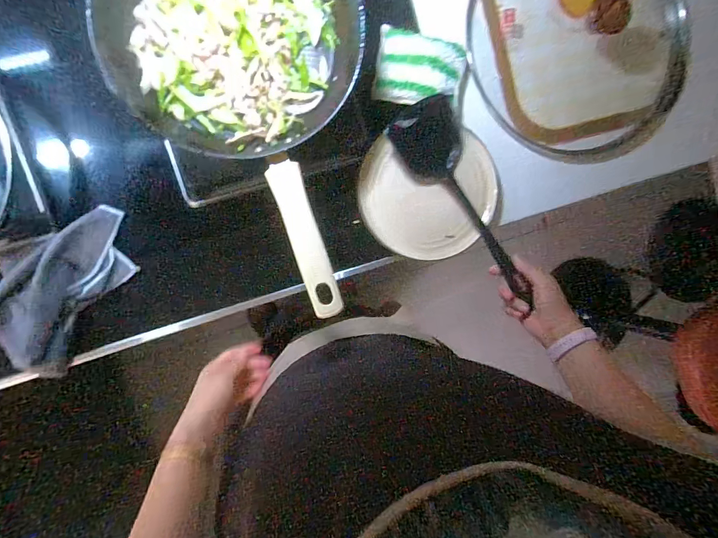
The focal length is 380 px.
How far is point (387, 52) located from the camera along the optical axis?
0.495m

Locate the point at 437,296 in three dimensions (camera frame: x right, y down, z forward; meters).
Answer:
(0.121, 0.043, 0.587)

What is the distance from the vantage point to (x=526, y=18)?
0.540m

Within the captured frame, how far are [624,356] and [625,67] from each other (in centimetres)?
44.6

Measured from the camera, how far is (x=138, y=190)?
0.502m

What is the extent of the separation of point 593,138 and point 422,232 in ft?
0.928

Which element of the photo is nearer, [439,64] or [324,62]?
[324,62]

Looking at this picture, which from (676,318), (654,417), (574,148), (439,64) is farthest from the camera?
(574,148)

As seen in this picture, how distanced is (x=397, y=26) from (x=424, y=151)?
16.8 cm

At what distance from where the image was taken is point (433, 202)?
54.3 cm

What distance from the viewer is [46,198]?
0.486 metres

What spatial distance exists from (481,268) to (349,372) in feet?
0.858

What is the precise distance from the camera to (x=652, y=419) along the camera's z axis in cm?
40.7

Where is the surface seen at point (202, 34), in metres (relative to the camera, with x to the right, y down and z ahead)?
(-0.170, -0.255, 0.414)

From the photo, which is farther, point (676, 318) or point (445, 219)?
point (445, 219)

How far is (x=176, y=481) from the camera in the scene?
40.2cm

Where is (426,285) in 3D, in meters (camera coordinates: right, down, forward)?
(0.105, 0.025, 0.592)

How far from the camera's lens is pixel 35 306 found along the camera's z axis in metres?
0.455

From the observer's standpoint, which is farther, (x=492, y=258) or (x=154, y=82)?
(x=492, y=258)

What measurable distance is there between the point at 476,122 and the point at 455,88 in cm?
7.1

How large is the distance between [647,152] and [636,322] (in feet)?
1.544

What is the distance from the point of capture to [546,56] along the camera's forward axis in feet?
1.813

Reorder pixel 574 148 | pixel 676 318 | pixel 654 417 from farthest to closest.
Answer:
pixel 574 148 → pixel 654 417 → pixel 676 318
